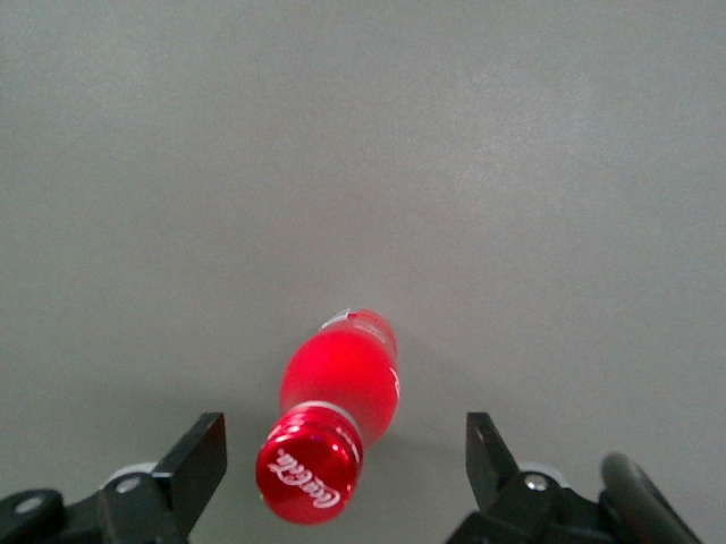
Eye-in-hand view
Input: Say whether the bottle is less than 0.03m from the pincer tips. Answer yes or no.
Output: No.
